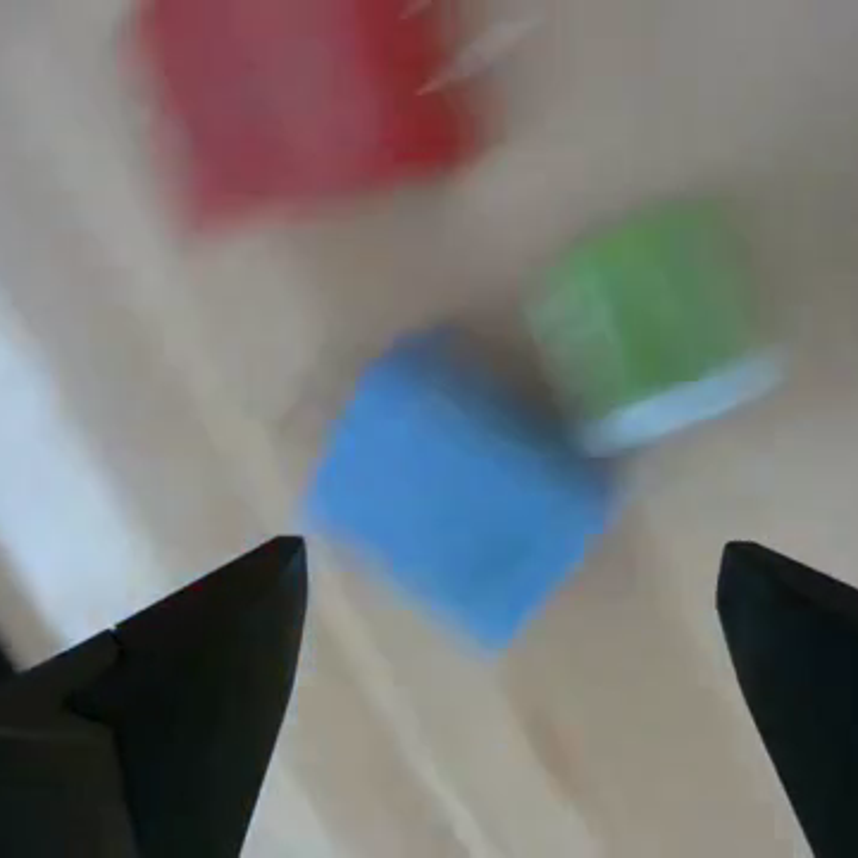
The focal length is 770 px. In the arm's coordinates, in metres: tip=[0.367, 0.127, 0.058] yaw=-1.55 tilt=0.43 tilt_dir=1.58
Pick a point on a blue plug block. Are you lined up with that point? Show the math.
Blue plug block: at (456, 489)
Spot straight below the gripper: (614, 432)
Gap right in the picture ≈ -0.024 m
Gap up in the picture ≈ -0.006 m
Picture right, in the arm's axes = (cos(yaw), sin(yaw)) = (cos(-1.55), sin(-1.55)) = (0.021, -1.000)
Picture up, in the arm's axes = (-sin(yaw), cos(yaw)) = (1.000, 0.021)
Move = gap right × picture right + gap up × picture up = -0.024 × (0.021, -1.000) + (-0.006) × (1.000, 0.021) = (-0.007, 0.024) m
Goal = tip + move = (0.367, 0.127) + (-0.007, 0.024) = (0.360, 0.151) m
Distance to move = √((-0.007)² + 0.024²) = 0.025 m
Lined up (within 0.02 m)? 0.025 ≥ 0.02, so no
